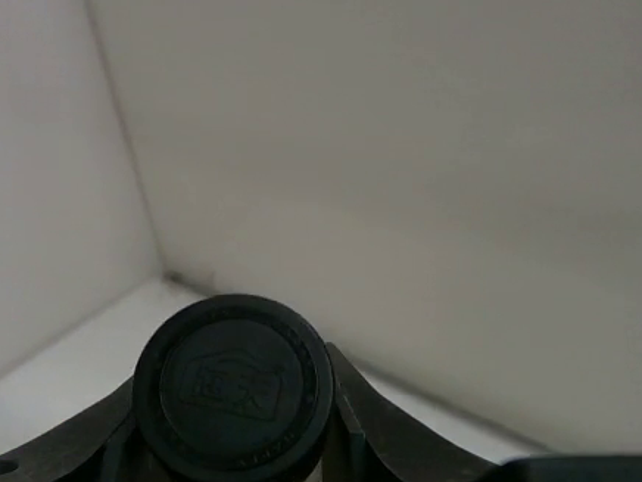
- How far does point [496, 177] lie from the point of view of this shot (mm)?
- About 542 mm.
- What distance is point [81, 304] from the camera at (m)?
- About 0.861 m.
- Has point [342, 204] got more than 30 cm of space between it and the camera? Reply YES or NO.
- YES
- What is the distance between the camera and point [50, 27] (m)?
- Depth: 0.731 m.
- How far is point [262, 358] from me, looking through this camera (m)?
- I'd say 0.100 m.
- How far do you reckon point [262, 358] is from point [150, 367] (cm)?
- It comes to 2.0 cm.
